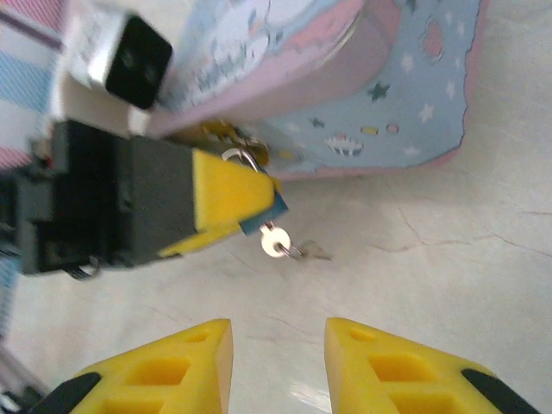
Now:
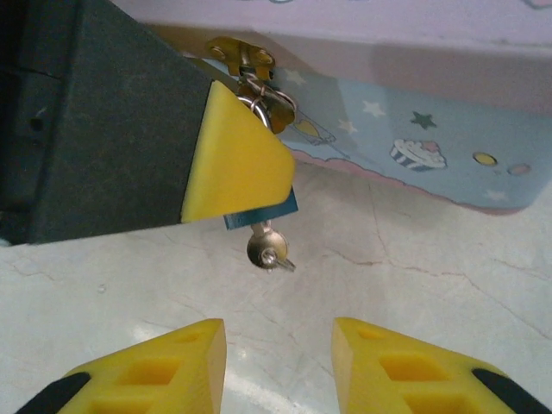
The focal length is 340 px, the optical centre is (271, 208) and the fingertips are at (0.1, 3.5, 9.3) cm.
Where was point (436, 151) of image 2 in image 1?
[345, 137]
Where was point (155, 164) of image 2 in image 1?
[176, 207]
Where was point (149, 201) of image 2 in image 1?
[180, 226]
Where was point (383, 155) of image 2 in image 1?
[331, 154]
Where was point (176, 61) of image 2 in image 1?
[173, 150]
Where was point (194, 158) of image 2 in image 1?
[194, 195]
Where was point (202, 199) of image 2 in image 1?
[205, 216]
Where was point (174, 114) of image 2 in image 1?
[180, 179]
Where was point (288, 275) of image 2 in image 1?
[342, 275]
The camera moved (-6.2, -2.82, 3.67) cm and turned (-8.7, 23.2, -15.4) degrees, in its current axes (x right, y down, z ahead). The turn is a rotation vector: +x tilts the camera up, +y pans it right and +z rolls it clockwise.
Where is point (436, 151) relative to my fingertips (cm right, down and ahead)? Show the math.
In image 1: (345, 137)
Lens distortion: small
Corrected for the turn = (345, 137) rotated by (8.7, -23.2, 15.4) degrees = (231, 87)
Shift in x = 231 - 436 = -205 px
Pixels from centre = 231 - 271 = -40 px
Depth = (focal length × move right - pixels from centre × move ahead) / shift = (340 × (-6.2) - (-40) × 3.67) / (-205) = (-2108 - (-146.8)) / (-205) = -1961.2 / (-205) = 9.6 cm
Right of the camera = (x - centre x) × depth / focal length = (436 - 271) × 9.6 / 340 = 4.7 cm
Down from the camera = (y - centre y) × depth / focal length = (151 - 208) × 9.6 / 340 = -1.6 cm
From the fingertips = (right, down, depth) - fingertips = (4.7, -1.6, 9.6) - (0.1, 3.5, 9.3) = (4.6, -5.1, 0.3) cm
Between the fingers? no
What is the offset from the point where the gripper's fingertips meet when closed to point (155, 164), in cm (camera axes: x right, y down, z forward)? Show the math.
In image 1: (176, 207)
Lens distortion: small
Corrected for the turn = (176, 207) rotated by (8.7, -23.2, 15.4) degrees = (8, 95)
Shift in x = 8 - 155 = -147 px
Pixels from centre = 8 - 271 = -263 px
Depth = (focal length × move right - pixels from centre × move ahead) / shift = (340 × (-6.2) - (-263) × 3.67) / (-147) = (-2108 - (-965.21)) / (-147) = -1142.79 / (-147) = 7.8 cm
Right of the camera = (x - centre x) × depth / focal length = (155 - 271) × 7.8 / 340 = -2.7 cm
Down from the camera = (y - centre y) × depth / focal length = (164 - 208) × 7.8 / 340 = -1.0 cm
From the fingertips = (right, down, depth) - fingertips = (-2.7, -1.0, 7.8) - (0.1, 3.5, 9.3) = (-2.8, -4.5, -1.5) cm
Between the fingers? no
